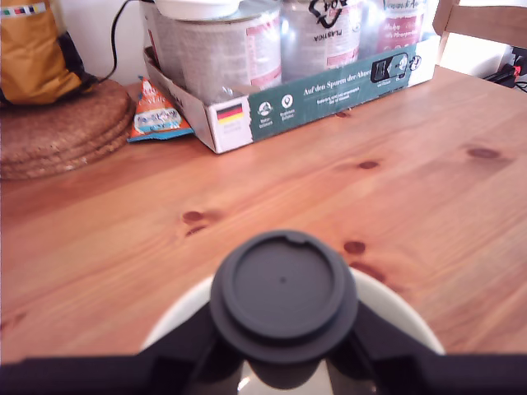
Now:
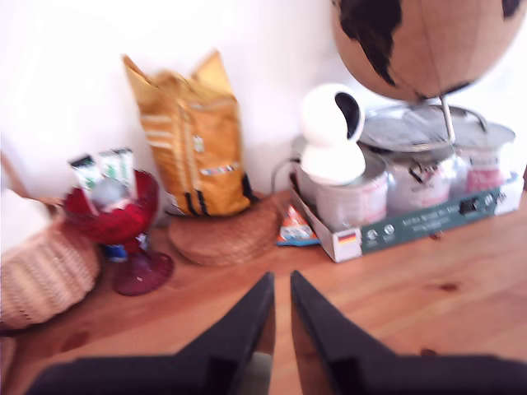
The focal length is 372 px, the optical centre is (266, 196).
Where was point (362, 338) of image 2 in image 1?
on the gripper
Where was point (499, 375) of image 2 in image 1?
on the gripper
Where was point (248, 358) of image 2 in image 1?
on the gripper
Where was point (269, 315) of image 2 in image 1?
on the gripper
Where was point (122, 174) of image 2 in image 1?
out of view
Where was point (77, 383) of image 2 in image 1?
on the gripper
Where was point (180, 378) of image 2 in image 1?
on the gripper
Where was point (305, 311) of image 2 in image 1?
on the gripper
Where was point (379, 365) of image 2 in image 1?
on the gripper
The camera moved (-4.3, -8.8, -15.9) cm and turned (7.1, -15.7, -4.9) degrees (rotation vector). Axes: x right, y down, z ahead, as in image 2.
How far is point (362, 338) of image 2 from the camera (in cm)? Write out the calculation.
Same point in image 1: it moves with the camera, so can't triangulate
Estimated depth: about 8.5 cm
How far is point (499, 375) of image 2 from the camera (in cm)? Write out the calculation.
Same point in image 1: it moves with the camera, so can't triangulate
Estimated depth: about 5.2 cm
